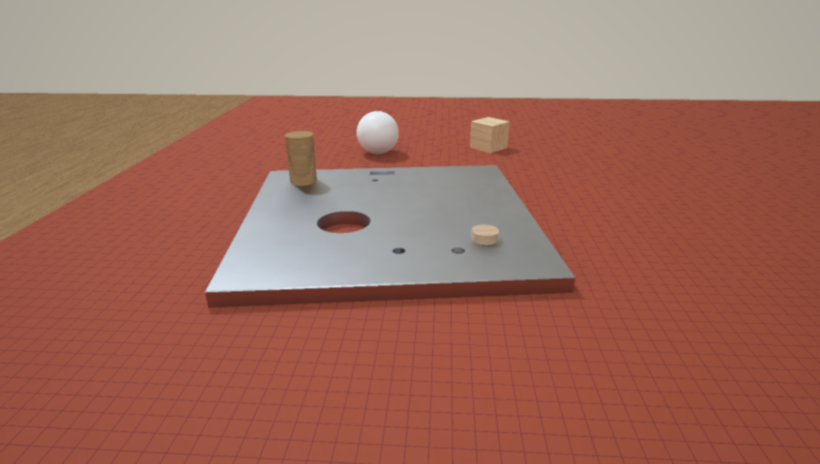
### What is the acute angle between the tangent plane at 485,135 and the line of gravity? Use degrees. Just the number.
0

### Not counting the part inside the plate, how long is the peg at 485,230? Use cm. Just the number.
0.6

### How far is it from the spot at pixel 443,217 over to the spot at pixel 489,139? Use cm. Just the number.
19.7

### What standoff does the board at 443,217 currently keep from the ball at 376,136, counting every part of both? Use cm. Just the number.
5.9

